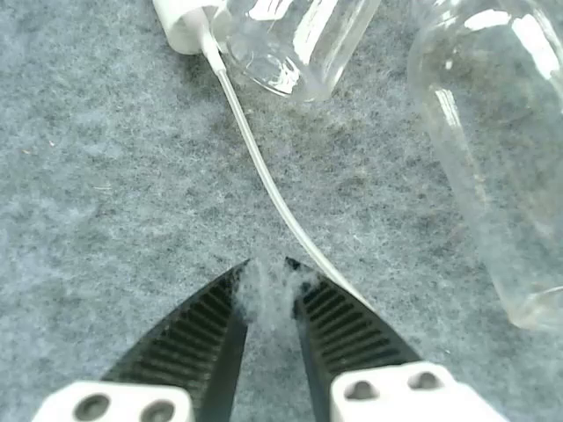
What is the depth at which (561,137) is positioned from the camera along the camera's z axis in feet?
0.448

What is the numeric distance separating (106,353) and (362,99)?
12.6 centimetres

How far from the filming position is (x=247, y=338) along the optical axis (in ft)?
0.443

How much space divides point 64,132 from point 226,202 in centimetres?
6.6

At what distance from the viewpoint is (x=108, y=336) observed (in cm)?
13.8

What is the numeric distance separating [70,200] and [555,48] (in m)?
0.180

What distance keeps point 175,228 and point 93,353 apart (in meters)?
0.051

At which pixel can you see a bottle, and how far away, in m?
(299,43), 0.145 m

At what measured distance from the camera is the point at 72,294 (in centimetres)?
14.0

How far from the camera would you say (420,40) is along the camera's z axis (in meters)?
0.142

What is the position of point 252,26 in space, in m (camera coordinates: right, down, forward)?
(-0.010, -0.067, 0.146)

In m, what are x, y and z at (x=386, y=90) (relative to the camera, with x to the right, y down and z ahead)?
(0.037, -0.042, 0.141)

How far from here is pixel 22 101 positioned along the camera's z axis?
0.148m

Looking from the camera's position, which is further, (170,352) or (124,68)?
(124,68)

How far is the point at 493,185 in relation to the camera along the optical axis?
13.6cm

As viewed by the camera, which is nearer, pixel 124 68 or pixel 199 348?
pixel 199 348

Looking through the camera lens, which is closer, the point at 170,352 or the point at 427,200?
the point at 170,352

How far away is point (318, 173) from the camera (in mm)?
140
